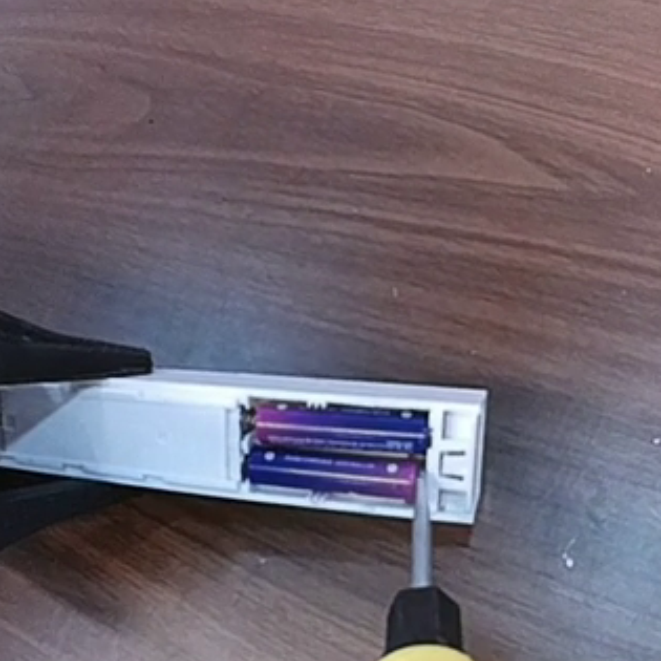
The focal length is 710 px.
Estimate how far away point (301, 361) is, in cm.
22.3
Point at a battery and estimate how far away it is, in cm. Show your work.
Position in the image: (269, 466)
Edge pixels: (245, 467), (417, 481)
Apparent size = √((417 - 245)² + (481 - 467)²) = 173 px
True size ≈ 4.3 cm
Distance from the camera = focal length · true size / apparent size = 710 · 4.3 / 173 = 17.6 cm
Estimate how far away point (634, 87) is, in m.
0.23
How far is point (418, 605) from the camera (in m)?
0.12
